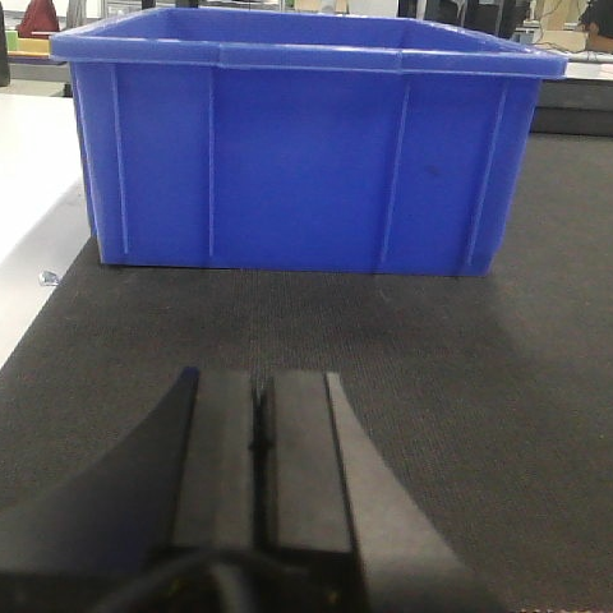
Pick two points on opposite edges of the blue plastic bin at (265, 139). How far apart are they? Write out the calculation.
Real size ~ 31.9 cm
Edges: (79, 133), (523, 148)
Size in pixels = sqrt((523 - 79)**2 + (148 - 133)**2) = 444 px
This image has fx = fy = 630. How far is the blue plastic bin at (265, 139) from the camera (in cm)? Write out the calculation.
Depth = focal length * real size / size in pixels = 630 * 31.9 / 444 = 45.3 cm
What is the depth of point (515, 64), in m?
0.422
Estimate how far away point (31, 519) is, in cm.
7.0
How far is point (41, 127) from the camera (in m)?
1.051
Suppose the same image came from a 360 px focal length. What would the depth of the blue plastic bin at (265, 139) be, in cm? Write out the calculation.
Depth = focal length * real size / size in pixels = 360 * 31.9 / 444 = 25.9 cm
